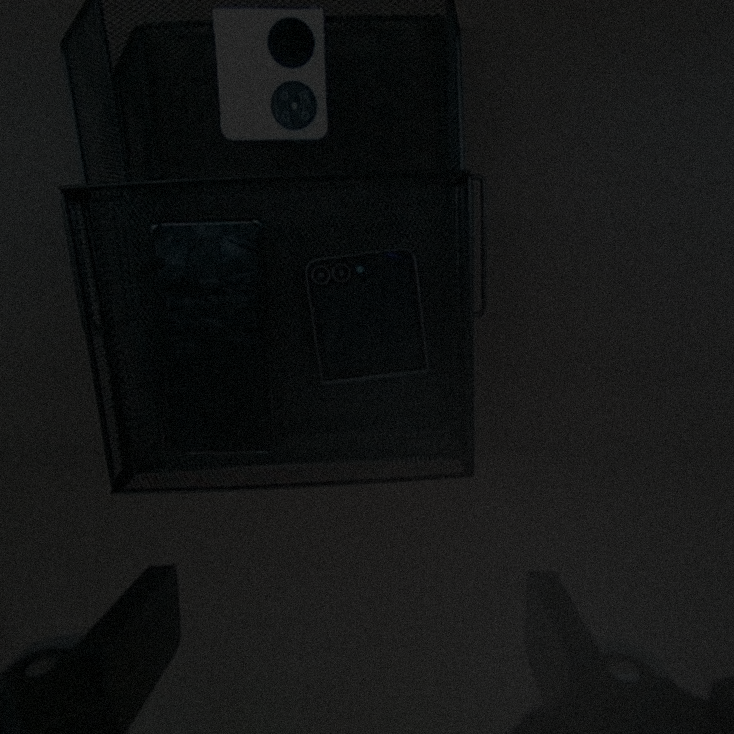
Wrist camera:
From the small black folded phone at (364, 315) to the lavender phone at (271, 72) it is 7.0 inches.
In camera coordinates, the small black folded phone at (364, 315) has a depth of 15.2 inches.
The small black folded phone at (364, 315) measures 2.7 inches across.
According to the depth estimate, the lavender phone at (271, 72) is 15.7 inches from the camera.
